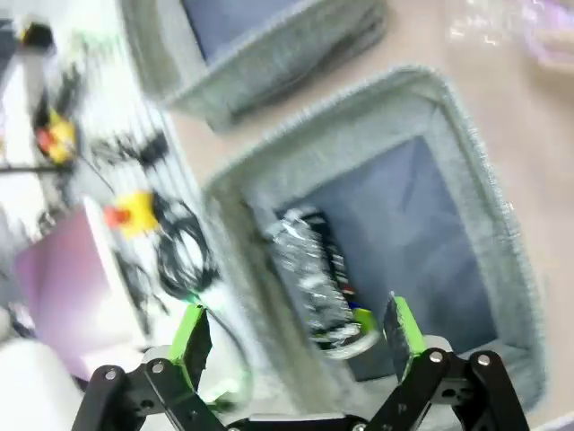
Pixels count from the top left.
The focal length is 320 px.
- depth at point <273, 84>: 10.8 inches.
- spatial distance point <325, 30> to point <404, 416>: 10.2 inches.
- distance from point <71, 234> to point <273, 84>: 24.4 inches.
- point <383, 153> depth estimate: 10.9 inches.
